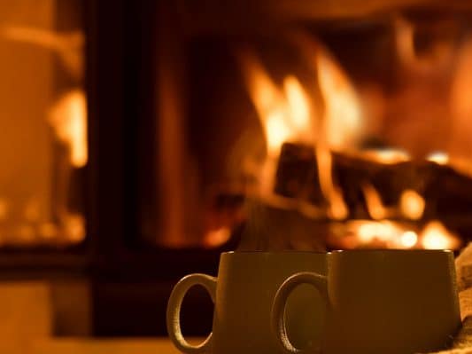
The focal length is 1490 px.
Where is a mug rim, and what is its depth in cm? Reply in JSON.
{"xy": [390, 251], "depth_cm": 104.4}
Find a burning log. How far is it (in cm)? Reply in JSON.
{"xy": [389, 188], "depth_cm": 191.9}
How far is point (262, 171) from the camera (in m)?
1.93
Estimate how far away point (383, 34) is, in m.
1.94
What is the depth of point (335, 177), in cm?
192.8
